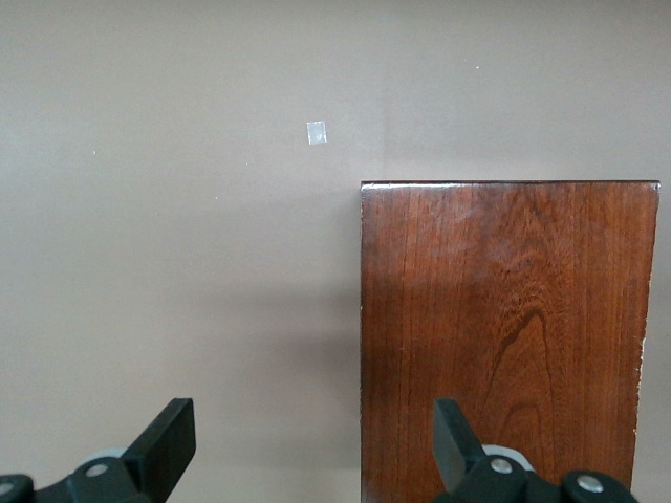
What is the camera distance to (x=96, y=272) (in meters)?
0.592

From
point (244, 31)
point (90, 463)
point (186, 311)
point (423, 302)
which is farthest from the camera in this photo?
point (186, 311)

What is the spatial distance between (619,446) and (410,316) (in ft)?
0.766

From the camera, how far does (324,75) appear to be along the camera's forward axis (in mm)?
543

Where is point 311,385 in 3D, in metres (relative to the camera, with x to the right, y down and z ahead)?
(-0.040, 0.191, 0.601)

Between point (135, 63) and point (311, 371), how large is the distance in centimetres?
49.6

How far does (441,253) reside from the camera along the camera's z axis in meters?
0.358

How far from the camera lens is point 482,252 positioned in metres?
0.357

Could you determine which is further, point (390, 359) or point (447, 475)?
point (390, 359)

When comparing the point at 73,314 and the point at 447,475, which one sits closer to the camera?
the point at 447,475

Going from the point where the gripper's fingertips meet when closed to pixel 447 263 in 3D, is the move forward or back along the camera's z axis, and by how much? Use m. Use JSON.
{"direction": "forward", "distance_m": 0.195}

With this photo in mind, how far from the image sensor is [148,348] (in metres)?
0.604

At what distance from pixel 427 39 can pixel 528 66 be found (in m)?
0.139

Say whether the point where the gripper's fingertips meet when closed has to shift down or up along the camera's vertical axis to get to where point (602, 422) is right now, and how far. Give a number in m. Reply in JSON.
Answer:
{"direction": "down", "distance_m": 0.093}

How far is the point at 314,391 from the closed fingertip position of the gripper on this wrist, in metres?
0.460

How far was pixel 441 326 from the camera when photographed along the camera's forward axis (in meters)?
0.367

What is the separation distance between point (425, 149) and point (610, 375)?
0.340 metres

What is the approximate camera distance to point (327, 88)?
54.5cm

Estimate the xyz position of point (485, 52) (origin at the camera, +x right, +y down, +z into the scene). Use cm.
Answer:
(19.4, -26.8, 53.2)

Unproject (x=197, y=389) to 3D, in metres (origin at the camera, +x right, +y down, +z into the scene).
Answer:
(-0.212, 0.201, 0.609)

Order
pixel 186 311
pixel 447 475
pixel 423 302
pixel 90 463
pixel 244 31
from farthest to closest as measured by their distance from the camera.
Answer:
1. pixel 186 311
2. pixel 244 31
3. pixel 423 302
4. pixel 447 475
5. pixel 90 463

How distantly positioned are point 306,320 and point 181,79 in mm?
376

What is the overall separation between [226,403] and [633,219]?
0.559 metres

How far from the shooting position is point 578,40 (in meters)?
0.525

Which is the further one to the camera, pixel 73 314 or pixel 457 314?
pixel 73 314

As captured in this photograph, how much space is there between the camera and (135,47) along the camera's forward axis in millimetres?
547

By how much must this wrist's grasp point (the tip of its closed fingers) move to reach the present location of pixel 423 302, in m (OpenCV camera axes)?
(0.086, -0.021, 0.200)
